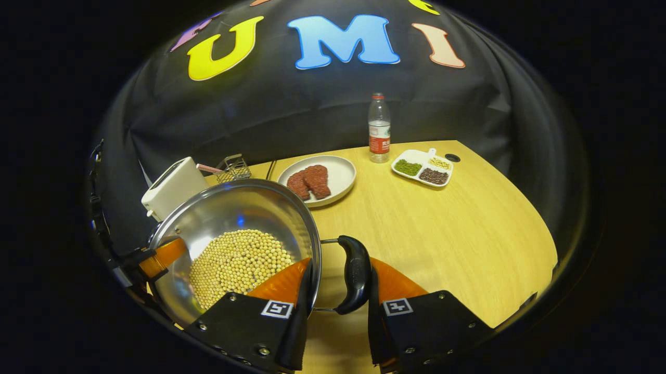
For the wooden table near column 442, row 234 and the plate near column 341, row 182, whose distance to the camera is larger? Answer in a sentence.
Of the wooden table near column 442, row 234 and the plate near column 341, row 182, the one sitting further away is the plate.

Report the point-to-point distance between the plate near column 341, row 182 and the pot near column 234, row 213. I need it in m. Answer in a sentence.
The straight-line distance between the plate near column 341, row 182 and the pot near column 234, row 213 is 0.263 m.

How far away from the viewer does the pot near column 234, row 213 sit (m)? Answer in a sentence.
The pot near column 234, row 213 lies at roughly 0.229 m from the camera.

Range to the spot at pixel column 282, row 127 (m)? Answer in a sentence.
Relative to the camera, the spot at pixel column 282, row 127 sits at a depth of 0.494 m.

